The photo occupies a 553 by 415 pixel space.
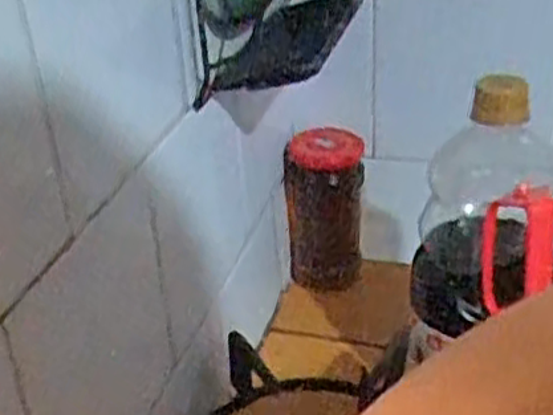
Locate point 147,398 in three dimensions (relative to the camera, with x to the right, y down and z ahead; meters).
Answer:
(-0.081, 0.120, 0.533)

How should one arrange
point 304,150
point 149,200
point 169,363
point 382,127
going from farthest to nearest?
point 382,127
point 304,150
point 169,363
point 149,200

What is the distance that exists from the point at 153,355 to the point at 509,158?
0.939ft

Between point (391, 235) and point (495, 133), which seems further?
point (391, 235)

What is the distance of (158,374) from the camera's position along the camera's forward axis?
0.536 metres

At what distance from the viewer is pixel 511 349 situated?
249 millimetres

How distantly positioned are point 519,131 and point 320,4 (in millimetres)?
239

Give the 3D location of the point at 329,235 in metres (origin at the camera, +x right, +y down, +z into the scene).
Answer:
(0.048, 0.025, 0.782)

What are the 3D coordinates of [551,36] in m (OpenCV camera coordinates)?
(0.177, -0.110, 0.572)

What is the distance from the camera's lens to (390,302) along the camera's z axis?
2.612 ft

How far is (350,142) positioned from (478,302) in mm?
219

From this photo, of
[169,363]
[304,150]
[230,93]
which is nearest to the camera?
[169,363]

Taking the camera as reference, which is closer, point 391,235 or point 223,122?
point 223,122

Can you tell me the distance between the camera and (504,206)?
583mm

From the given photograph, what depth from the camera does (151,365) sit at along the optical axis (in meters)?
0.532

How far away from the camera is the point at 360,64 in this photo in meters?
0.760

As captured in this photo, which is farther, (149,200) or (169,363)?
(169,363)

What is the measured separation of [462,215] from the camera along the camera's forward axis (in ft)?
2.122

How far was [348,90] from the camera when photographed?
81.9cm

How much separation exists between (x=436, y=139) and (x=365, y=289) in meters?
0.155

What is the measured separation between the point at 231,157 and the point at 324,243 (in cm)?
18.6

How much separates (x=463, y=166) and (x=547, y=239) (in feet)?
0.259

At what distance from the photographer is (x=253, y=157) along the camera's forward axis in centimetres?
68.8
